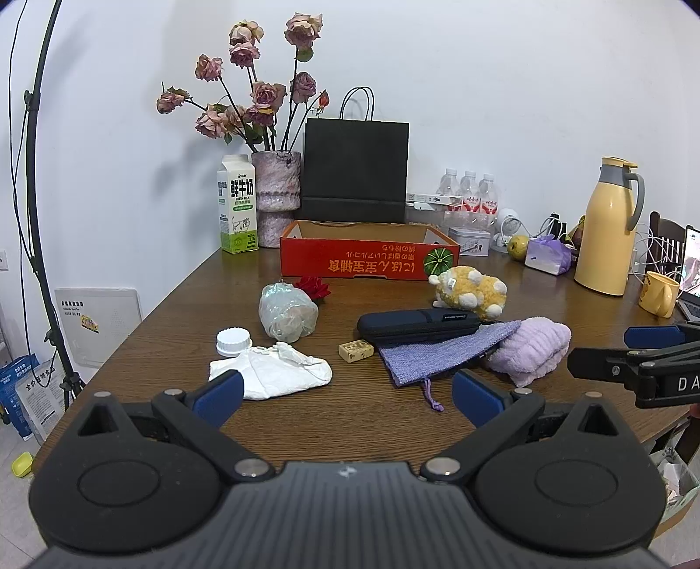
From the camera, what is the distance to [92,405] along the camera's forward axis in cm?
7.0

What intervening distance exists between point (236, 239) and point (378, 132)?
426 millimetres

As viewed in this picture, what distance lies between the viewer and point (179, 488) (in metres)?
0.047

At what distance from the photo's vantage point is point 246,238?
749 mm

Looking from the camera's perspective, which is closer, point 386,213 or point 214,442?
point 214,442

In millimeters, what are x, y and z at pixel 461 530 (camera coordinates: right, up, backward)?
(19, -39, -41)

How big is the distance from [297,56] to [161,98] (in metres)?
0.326

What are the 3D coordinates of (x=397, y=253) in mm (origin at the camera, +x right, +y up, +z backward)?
(88, 69, -577)

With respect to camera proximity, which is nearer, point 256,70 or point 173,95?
point 173,95

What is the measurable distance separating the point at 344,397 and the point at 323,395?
1.9cm

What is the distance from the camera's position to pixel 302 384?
28.5 cm

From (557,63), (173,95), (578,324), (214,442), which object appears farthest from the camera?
(557,63)

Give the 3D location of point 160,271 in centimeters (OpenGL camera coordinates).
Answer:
(-58.8, 6.3, -90.5)

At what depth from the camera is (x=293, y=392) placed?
281 millimetres

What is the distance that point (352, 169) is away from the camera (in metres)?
0.755

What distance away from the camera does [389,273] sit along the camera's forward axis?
1.937 feet

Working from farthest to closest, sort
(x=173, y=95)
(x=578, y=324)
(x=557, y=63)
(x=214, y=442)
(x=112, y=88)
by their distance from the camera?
(x=557, y=63)
(x=112, y=88)
(x=173, y=95)
(x=578, y=324)
(x=214, y=442)

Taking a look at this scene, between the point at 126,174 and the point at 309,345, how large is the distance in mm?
875

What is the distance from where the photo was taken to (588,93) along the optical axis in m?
0.782

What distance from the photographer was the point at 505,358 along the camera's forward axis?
11.78 inches

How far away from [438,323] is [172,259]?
851 mm

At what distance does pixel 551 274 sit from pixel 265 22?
1043 millimetres

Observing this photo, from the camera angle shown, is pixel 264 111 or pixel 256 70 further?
pixel 256 70
